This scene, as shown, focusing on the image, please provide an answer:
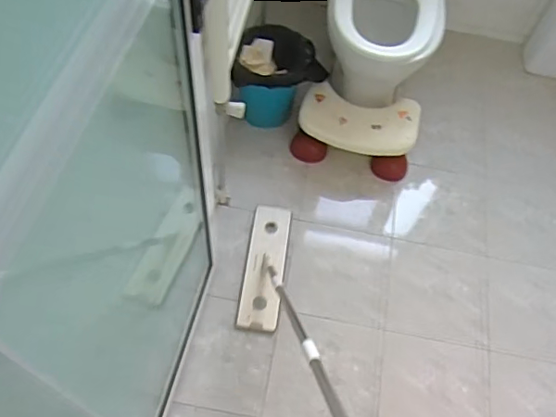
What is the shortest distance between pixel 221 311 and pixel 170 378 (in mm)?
226

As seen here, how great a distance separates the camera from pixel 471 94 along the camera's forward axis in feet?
6.16

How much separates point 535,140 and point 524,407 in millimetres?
872

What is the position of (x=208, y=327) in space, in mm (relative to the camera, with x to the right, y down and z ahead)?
(-181, 312, 1408)

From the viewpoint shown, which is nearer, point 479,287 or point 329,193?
point 479,287

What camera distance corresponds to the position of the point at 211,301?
1.44m

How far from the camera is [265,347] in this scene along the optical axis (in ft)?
4.56

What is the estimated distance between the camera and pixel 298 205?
61.78 inches

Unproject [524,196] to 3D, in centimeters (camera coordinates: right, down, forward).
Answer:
(74.8, -3.5, 161.4)

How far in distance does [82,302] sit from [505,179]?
1.27 metres

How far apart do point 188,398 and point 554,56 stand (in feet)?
5.17

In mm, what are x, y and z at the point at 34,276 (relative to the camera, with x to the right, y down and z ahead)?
(-629, 176, 1397)

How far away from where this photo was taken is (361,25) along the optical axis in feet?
5.00

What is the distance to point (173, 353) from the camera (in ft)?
4.44

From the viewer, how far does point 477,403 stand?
4.389ft

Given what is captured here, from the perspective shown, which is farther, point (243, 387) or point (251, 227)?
point (251, 227)

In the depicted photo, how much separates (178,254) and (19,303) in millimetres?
418

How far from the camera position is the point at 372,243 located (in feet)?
5.09

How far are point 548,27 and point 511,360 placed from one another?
1112 mm

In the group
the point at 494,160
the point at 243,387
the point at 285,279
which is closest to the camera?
the point at 243,387

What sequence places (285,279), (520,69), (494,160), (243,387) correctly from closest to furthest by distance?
(243,387), (285,279), (494,160), (520,69)

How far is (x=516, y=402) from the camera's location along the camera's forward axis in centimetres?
134.5

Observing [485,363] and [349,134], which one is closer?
[485,363]
